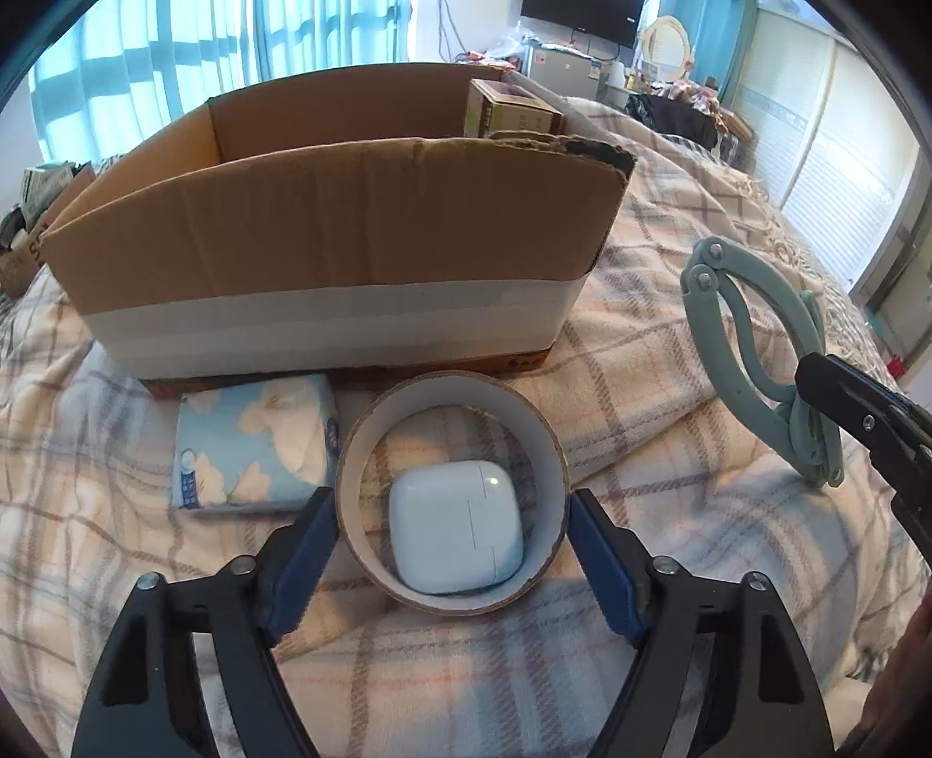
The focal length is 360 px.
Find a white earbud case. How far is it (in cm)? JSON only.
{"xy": [454, 528], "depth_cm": 12.0}
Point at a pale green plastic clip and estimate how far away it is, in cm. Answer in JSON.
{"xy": [756, 361], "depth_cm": 9.6}
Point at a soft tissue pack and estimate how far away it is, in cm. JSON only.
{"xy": [253, 442], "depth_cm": 12.0}
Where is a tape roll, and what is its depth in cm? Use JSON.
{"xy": [355, 486], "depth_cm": 12.3}
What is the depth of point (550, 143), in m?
0.073
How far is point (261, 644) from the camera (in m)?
0.050
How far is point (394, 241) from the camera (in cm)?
9.2
